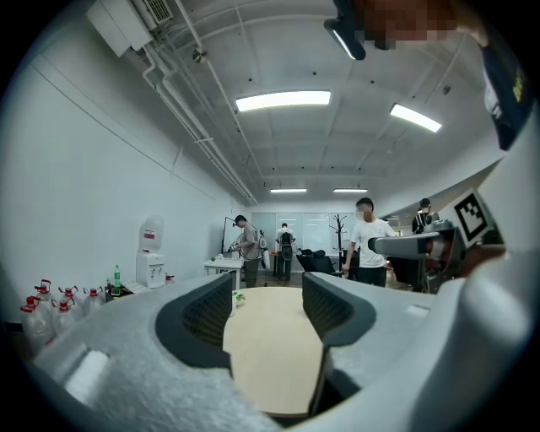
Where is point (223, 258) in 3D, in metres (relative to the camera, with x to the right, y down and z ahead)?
(-0.929, 0.873, 2.355)

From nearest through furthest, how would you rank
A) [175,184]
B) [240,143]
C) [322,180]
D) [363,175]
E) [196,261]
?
[175,184], [196,261], [240,143], [363,175], [322,180]

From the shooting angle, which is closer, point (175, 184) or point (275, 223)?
point (175, 184)

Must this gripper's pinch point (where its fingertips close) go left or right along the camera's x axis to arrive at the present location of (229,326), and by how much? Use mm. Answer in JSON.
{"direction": "left", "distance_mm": 190}

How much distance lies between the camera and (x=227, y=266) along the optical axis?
1.804 m

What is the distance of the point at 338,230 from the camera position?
2385mm

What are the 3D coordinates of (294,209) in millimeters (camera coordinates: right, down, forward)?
(974, -198, 5145)

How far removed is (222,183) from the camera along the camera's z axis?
3.446m

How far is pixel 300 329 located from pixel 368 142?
426.2 centimetres

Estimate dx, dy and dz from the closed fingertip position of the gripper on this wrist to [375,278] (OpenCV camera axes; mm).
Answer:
(1399, 814, 1206)

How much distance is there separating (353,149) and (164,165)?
456.5 cm

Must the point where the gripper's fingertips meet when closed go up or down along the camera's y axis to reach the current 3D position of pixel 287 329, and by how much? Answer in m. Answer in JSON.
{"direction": "down", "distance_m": 0.469}

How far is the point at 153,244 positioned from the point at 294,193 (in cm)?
489.8

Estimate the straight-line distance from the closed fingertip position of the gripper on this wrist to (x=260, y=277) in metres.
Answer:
4.088

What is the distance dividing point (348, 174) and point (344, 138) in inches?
62.23

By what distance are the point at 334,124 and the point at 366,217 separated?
2.433 m

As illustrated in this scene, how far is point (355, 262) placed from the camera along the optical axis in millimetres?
1908

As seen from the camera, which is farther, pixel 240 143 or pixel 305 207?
pixel 305 207

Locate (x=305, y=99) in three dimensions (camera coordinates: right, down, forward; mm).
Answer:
(433, -1397, 1209)

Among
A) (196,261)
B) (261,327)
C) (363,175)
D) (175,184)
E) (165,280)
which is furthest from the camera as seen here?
(363,175)

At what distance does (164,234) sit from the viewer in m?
1.640

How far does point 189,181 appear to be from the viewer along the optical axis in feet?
7.142

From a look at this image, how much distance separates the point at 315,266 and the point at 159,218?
247.6 cm

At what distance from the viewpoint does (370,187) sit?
478.4 centimetres

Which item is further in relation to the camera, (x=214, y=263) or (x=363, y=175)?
(x=363, y=175)

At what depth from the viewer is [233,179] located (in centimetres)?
319.3

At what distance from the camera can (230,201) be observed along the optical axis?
4006 mm
